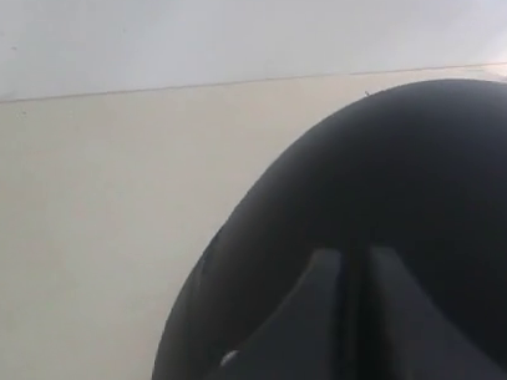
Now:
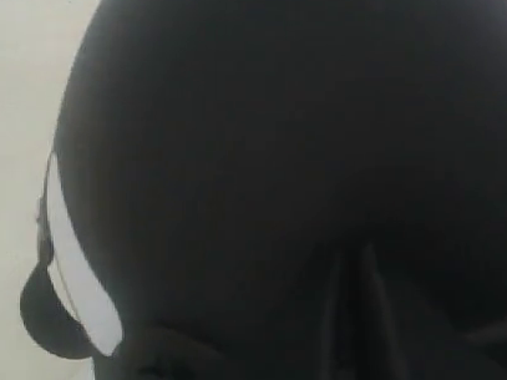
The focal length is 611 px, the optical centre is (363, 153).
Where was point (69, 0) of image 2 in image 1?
[22, 110]
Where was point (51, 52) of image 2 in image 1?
[6, 167]
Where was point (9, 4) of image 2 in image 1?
out of view
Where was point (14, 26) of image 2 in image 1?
out of view
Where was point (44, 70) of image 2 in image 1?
out of view
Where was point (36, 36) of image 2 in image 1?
out of view
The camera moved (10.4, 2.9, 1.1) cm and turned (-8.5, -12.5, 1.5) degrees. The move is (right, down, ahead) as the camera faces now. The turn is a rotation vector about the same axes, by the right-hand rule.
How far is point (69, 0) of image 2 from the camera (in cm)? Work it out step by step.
In image 1: (22, 110)
Lens distortion: small
With the camera's turn undone = (22, 110) rotated by (8.5, 12.5, -1.5) degrees = (173, 32)
Shift in x = 173 - 69 = 104 px
Pixels from centre = 173 - 363 = -190 px
Depth = (focal length · move right - pixels from centre · move ahead) / shift = (611 · 10.4 - (-190) · 1.1) / 104 = (6354.4 - (-209)) / 104 = 6563.4 / 104 = 63.1 cm
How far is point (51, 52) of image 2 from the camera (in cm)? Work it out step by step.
In image 1: (6, 167)
Lens distortion: small
With the camera's turn undone = (6, 167) rotated by (8.5, 12.5, -1.5) degrees = (165, 85)
Shift in x = 165 - 51 = 114 px
Pixels from centre = 165 - 363 = -198 px
Depth = (focal length · move right - pixels from centre · move ahead) / shift = (611 · 10.4 - (-198) · 1.1) / 114 = (6354.4 - (-217.8)) / 114 = 6572.2 / 114 = 57.7 cm
